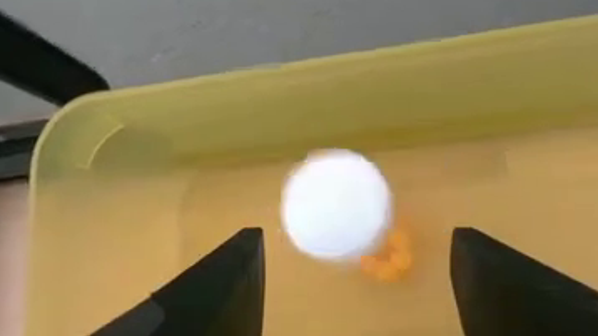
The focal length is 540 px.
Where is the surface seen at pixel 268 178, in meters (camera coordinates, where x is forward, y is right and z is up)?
(0.195, -0.011, -0.004)

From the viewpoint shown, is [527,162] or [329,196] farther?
[527,162]

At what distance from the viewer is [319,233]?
0.402 feet

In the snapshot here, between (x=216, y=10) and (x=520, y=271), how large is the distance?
1.201 metres

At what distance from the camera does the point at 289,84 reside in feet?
0.429

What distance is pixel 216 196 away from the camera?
0.658 ft

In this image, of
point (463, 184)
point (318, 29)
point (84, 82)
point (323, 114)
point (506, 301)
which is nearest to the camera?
point (506, 301)

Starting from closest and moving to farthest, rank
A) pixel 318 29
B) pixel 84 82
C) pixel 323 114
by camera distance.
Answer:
pixel 323 114, pixel 84 82, pixel 318 29

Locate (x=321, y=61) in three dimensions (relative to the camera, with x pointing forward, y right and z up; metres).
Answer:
(0.127, 0.005, 0.025)

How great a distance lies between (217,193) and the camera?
20.1 centimetres

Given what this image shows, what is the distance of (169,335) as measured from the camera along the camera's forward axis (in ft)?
0.213

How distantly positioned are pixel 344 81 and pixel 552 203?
0.278 feet

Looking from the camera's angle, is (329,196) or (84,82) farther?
(84,82)

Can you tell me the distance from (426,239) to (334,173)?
6.5 centimetres

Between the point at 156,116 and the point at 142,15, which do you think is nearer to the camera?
the point at 156,116

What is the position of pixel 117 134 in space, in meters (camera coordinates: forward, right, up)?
(0.160, -0.053, 0.010)

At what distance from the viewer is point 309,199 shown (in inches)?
4.94

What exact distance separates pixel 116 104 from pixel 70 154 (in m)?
0.021

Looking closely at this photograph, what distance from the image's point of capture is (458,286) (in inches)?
4.06

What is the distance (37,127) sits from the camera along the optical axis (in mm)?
220

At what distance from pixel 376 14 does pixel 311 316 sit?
38.94 inches

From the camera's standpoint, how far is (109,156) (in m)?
0.165

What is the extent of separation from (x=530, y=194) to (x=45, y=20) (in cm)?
142.3
